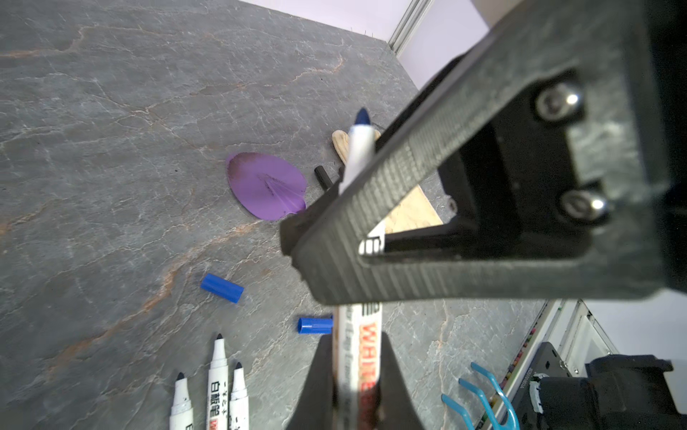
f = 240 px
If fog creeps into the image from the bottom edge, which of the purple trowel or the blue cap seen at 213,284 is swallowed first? the blue cap
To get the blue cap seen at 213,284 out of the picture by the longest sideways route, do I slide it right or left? right
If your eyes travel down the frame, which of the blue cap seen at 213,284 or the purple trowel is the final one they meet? the blue cap
